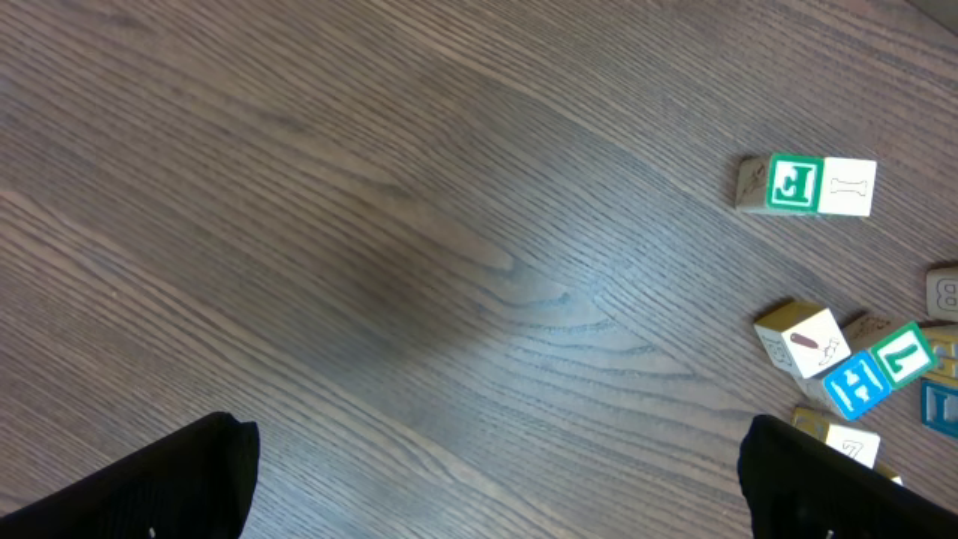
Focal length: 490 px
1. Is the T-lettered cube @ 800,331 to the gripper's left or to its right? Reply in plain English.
To center on the T-lettered cube @ 800,331, the arm must translate right.
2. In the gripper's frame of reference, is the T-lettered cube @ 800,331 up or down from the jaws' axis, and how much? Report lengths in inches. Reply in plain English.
The TCP, moving up or down in gripper coordinates to center on the T-lettered cube @ 800,331, needs to go 3.0 inches down.
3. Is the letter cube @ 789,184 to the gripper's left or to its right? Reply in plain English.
To center on the letter cube @ 789,184, the arm must translate right.
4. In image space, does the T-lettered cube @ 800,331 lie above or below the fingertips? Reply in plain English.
In the image, the T-lettered cube @ 800,331 is above the fingertips.
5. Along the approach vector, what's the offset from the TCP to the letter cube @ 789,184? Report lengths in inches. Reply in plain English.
The forward distance from the fingertips along the gripper's axis to the letter cube @ 789,184 is 7.4 inches.
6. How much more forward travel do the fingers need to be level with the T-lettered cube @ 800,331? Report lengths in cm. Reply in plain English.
The axial distance from the jaws to the T-lettered cube @ 800,331 is 15.7 centimeters.
